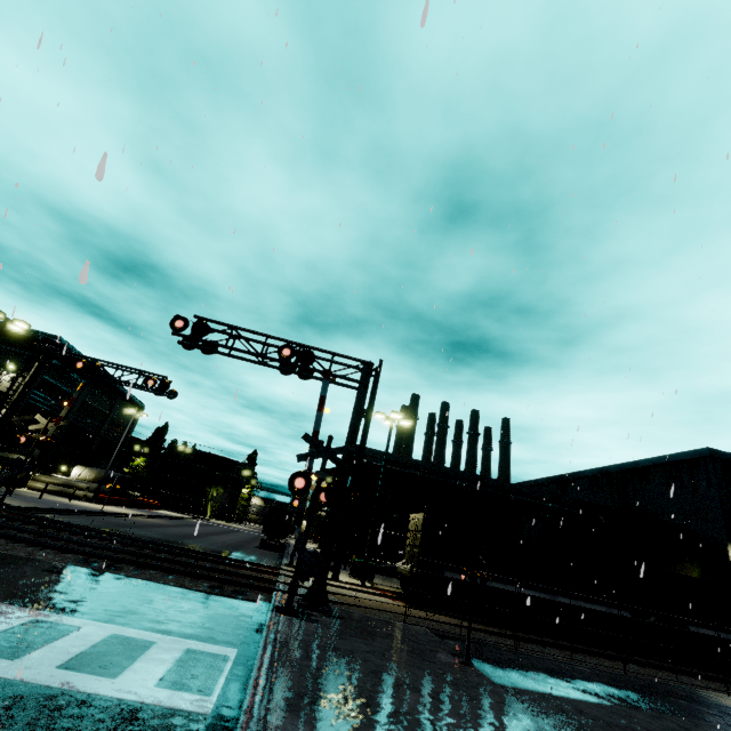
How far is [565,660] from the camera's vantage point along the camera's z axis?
42.3 feet

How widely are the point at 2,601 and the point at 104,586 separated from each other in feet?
9.60

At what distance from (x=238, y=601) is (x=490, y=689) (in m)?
7.76

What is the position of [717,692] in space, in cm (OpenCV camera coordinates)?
(1286, 1195, 1334)

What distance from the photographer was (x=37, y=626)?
21.2ft

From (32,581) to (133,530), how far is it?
717 inches

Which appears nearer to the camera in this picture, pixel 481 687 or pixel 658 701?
pixel 481 687

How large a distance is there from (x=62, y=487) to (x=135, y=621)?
43672 mm

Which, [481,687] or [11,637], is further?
[481,687]

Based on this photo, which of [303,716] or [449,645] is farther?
[449,645]

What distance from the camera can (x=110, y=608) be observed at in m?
8.27

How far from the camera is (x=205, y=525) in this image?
4822cm

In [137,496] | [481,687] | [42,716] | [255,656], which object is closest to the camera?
[42,716]

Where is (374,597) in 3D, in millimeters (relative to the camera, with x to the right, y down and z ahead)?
(393, 10652, 16750)

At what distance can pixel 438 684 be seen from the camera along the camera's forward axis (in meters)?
7.26

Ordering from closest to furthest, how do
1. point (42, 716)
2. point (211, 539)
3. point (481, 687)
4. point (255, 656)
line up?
point (42, 716) → point (255, 656) → point (481, 687) → point (211, 539)

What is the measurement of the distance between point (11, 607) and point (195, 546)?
59.9ft

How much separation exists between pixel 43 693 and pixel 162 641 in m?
2.77

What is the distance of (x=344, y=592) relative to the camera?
16.5 metres

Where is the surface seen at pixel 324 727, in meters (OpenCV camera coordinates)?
(-0.53, 4.69, 4.74)

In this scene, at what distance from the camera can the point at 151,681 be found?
18.0 feet

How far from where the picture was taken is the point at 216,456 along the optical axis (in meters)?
77.4

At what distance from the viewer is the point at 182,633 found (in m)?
7.73
